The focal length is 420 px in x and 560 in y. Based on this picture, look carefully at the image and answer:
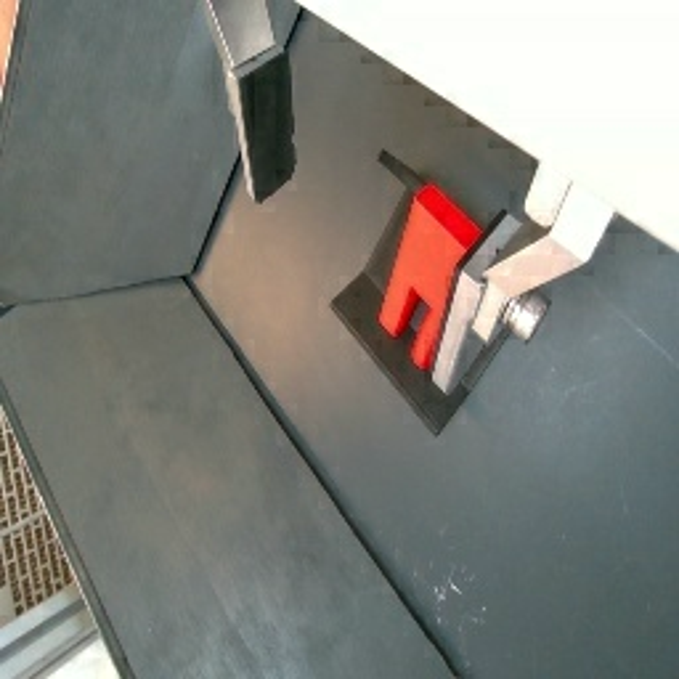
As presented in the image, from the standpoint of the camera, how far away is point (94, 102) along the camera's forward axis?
396 mm

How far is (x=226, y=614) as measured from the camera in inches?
14.19

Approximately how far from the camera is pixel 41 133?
1.323 ft

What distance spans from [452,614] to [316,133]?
0.35m

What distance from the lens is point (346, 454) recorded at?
1.305 ft

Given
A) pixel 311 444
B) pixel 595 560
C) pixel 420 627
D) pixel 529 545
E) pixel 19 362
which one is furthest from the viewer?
pixel 19 362

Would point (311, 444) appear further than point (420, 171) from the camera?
Yes

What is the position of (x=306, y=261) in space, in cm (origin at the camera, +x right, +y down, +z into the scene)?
(-2.5, -5.7, 40.5)

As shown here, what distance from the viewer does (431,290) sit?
0.943 ft

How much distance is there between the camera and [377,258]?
35.9 centimetres

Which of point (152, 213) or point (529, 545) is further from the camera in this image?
point (152, 213)

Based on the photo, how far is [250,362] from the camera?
0.45 m

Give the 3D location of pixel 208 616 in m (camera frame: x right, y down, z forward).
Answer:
(-0.108, 0.182, 0.359)

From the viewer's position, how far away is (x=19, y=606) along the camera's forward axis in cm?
50.0

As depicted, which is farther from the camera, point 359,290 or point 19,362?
point 19,362

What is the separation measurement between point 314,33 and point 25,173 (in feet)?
1.02

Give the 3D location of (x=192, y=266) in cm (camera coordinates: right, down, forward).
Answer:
(-16.0, -6.3, 47.4)

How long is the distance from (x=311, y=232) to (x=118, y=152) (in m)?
0.21

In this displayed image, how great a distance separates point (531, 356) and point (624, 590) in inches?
5.41

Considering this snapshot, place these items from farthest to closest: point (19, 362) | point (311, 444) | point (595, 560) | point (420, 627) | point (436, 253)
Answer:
point (19, 362)
point (311, 444)
point (420, 627)
point (595, 560)
point (436, 253)

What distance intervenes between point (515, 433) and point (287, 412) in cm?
21.8

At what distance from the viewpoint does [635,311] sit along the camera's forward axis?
0.28 metres

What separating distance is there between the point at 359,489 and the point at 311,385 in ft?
0.29
